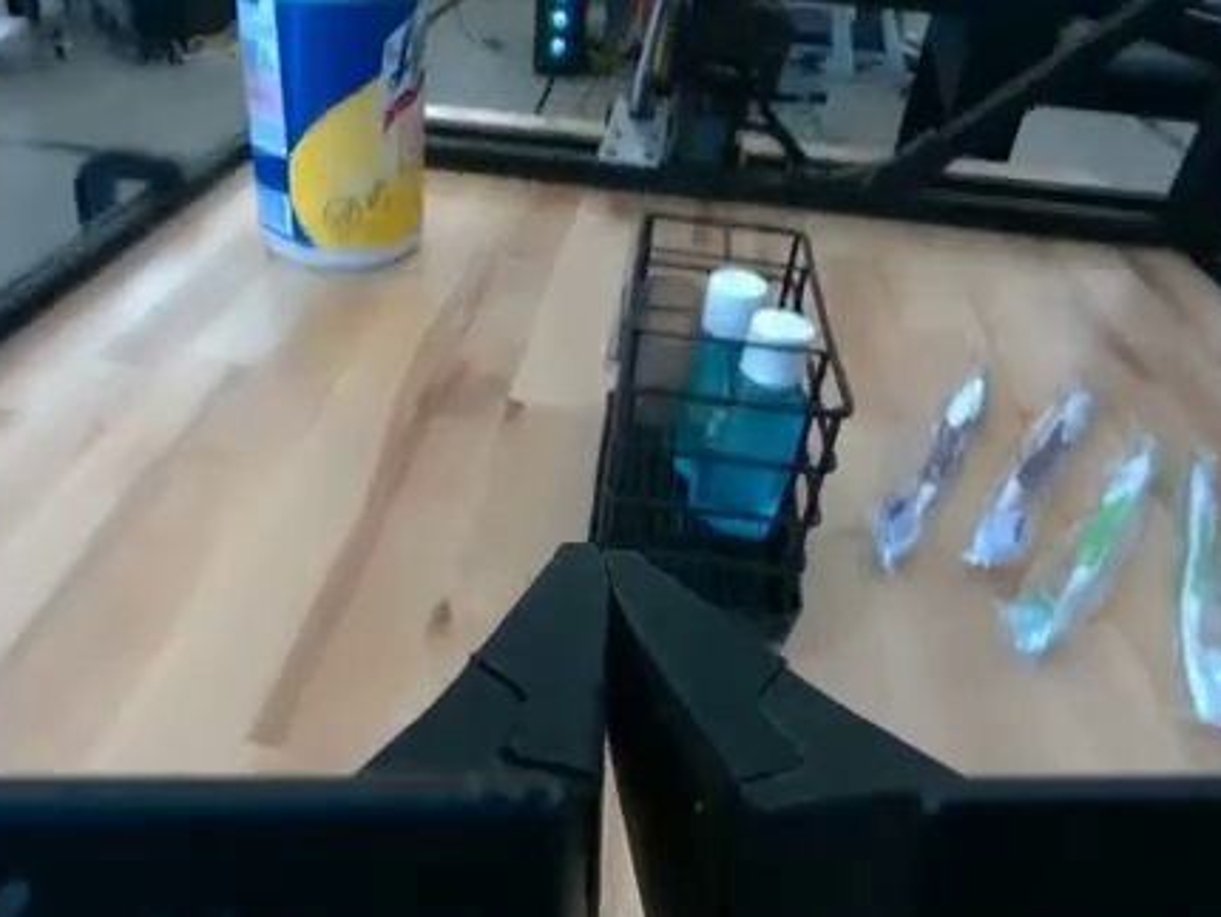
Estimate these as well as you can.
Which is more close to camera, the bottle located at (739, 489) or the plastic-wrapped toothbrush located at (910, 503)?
the bottle
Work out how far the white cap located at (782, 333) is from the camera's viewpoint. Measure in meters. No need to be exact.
0.37 meters
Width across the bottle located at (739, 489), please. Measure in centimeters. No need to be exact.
3 centimeters
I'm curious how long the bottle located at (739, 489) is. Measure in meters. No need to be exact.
0.10 meters
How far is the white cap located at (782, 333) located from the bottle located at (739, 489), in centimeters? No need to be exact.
7 centimeters
